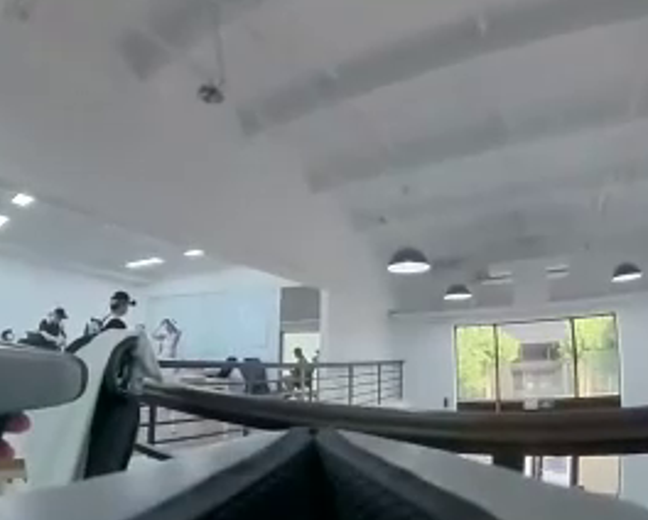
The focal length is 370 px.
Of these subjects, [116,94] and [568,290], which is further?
[568,290]

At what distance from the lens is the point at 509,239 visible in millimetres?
5929

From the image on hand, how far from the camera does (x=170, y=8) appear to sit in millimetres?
2424

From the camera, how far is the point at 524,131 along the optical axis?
385.5 cm

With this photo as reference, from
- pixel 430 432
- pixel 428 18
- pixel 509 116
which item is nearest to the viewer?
pixel 430 432

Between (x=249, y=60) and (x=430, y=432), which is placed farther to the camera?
(x=249, y=60)

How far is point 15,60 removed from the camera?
2374 mm

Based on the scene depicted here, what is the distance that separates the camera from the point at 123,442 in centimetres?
71.3

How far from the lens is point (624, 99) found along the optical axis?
311.3 cm

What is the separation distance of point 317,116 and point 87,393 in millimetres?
3705

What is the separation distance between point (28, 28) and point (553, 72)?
4721 mm

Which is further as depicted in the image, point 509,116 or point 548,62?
point 509,116

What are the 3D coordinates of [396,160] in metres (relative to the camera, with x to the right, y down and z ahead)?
(0.918, -1.254, 4.518)

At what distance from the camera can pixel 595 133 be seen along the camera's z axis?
356.8cm

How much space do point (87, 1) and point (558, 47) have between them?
4.02m

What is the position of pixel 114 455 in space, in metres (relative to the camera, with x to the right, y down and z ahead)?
(-0.462, 0.438, 0.703)

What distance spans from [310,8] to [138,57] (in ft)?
5.29

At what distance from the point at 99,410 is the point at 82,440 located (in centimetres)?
8.0

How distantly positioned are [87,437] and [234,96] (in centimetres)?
358.3

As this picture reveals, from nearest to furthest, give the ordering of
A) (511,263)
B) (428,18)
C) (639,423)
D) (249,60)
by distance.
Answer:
(639,423), (428,18), (249,60), (511,263)

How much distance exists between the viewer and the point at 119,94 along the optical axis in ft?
10.35

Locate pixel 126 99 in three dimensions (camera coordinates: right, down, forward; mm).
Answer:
(-1972, -1597, 3225)

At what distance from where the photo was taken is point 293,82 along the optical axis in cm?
343.3
